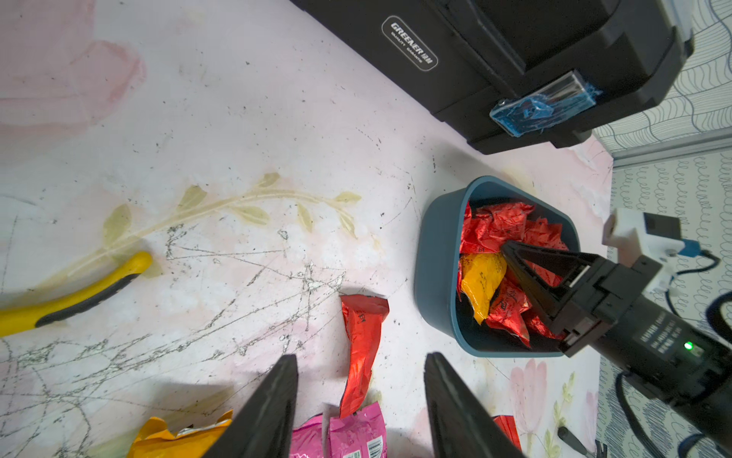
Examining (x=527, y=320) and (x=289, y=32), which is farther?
(x=527, y=320)

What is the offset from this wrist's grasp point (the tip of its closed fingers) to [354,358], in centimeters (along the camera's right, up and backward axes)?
(-0.5, -5.2, -11.2)

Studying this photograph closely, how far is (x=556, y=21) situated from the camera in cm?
17.7

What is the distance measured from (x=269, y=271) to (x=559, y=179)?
1.706ft

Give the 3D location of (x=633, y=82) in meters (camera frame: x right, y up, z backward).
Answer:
(0.216, 0.104, -0.202)

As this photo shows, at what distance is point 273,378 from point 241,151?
0.176m

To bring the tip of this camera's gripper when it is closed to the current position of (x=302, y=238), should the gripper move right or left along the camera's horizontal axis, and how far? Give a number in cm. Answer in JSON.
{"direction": "left", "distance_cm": 5.3}

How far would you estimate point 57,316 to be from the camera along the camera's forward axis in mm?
144

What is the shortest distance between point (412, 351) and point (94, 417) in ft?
0.836

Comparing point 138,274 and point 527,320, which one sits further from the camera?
point 527,320

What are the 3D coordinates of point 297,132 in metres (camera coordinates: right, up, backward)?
(-0.057, 0.076, -0.231)

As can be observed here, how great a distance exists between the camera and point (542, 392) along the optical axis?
405 millimetres

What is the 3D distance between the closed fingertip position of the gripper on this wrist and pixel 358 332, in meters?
0.125

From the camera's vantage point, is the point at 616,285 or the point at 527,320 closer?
the point at 616,285

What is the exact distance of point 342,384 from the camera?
24.1 cm

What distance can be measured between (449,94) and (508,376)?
0.364m

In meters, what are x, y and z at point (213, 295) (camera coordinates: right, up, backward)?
(-0.111, -0.051, -0.193)

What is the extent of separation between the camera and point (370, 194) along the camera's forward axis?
0.266m

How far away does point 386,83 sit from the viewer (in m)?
0.283

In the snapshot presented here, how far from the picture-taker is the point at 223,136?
0.202 m

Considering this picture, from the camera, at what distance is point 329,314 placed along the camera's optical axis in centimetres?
23.8

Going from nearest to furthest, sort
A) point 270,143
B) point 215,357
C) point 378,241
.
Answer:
point 215,357
point 270,143
point 378,241

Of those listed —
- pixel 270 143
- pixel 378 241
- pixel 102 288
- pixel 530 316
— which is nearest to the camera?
pixel 102 288

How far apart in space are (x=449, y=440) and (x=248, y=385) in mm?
180

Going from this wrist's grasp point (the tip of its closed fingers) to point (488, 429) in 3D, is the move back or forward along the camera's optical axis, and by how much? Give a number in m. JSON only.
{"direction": "back", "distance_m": 0.034}

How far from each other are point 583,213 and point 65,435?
728mm

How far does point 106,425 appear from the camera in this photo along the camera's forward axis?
16.1 cm
